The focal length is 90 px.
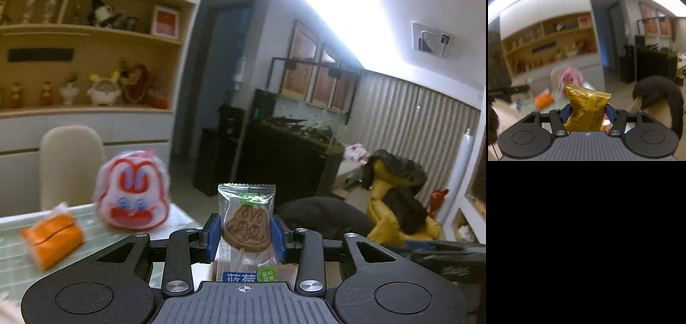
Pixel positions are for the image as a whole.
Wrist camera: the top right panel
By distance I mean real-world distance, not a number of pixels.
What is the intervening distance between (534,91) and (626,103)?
1.751 m

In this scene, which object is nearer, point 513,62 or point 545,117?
point 545,117

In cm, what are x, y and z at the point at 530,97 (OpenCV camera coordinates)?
(-94.8, 22.0, 129.0)

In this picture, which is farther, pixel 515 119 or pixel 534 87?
pixel 534 87

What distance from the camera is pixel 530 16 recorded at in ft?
3.295

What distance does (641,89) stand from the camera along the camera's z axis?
589 millimetres

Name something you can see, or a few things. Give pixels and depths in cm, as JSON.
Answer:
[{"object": "crinkled gold snack packet", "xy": [587, 109], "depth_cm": 12.3}]

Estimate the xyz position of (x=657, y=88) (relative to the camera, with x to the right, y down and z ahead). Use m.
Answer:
(0.451, 0.032, 0.479)

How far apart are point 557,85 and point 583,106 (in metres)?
1.325

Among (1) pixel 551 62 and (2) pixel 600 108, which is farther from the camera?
(1) pixel 551 62

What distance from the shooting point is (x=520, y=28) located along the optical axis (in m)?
1.050

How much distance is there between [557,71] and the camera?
135.7cm

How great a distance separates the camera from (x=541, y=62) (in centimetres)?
156.2

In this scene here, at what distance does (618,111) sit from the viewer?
0.096 metres

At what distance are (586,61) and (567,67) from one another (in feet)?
1.097

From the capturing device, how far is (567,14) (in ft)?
3.897

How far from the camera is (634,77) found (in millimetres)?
2309

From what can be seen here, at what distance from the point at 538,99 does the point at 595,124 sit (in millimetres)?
645
